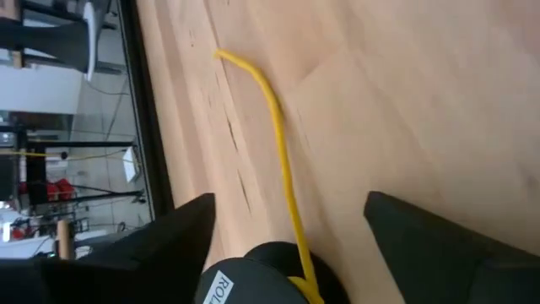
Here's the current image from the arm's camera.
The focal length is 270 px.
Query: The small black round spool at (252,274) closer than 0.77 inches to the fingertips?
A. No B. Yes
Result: A
